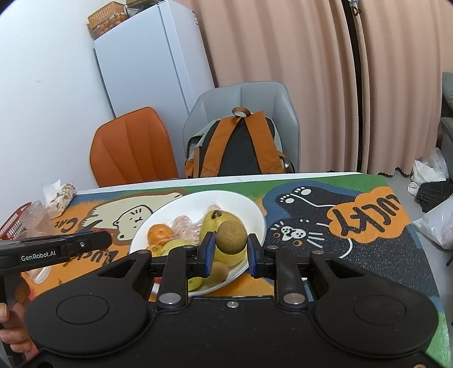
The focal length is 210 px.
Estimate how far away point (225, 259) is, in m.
0.234
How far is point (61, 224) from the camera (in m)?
0.477
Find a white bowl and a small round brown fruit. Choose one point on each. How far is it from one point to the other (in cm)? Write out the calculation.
White bowl: at (194, 205), depth: about 36.8 cm
Small round brown fruit: at (232, 234), depth: about 13.4 cm
Gap in the image plane: about 6.7 cm
Depth gap = 36.8 - 13.4 = 23.4 cm
Total distance = sqrt(gap in the image plane^2 + depth gap^2) = sqrt(6.7^2 + 23.4^2) = 24.3 cm
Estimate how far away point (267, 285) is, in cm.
24.0
